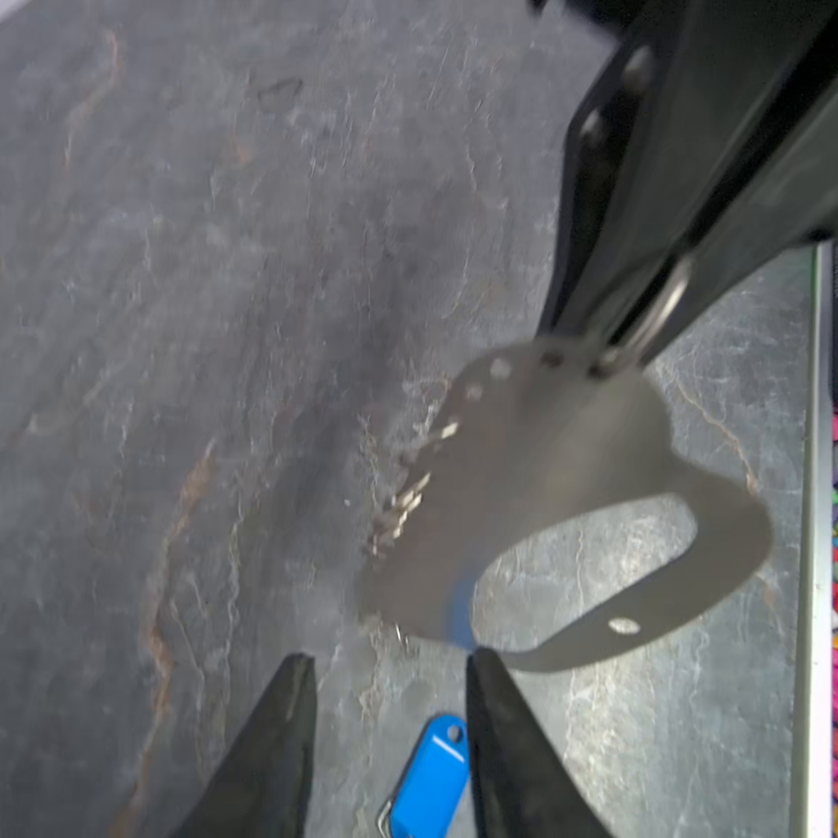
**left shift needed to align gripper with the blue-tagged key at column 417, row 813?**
no

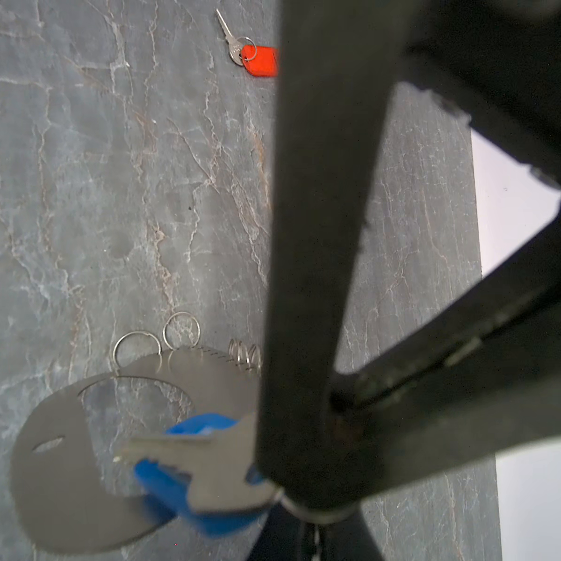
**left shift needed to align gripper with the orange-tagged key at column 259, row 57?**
yes

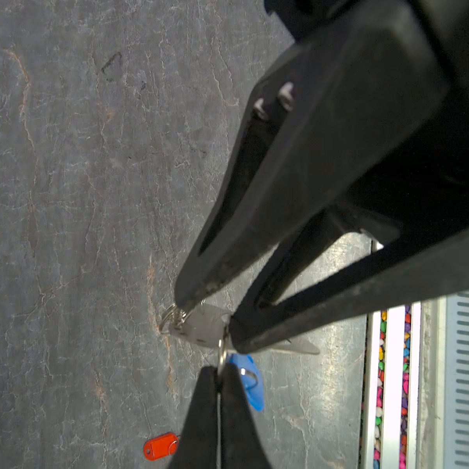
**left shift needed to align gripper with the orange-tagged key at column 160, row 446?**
yes

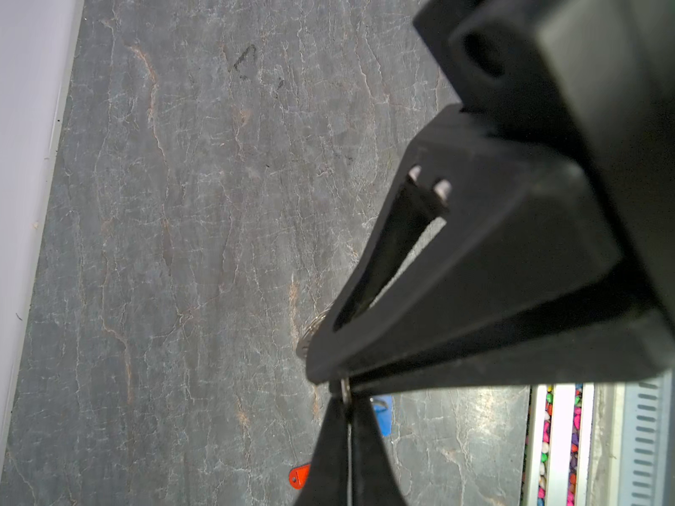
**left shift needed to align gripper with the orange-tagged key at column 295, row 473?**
yes

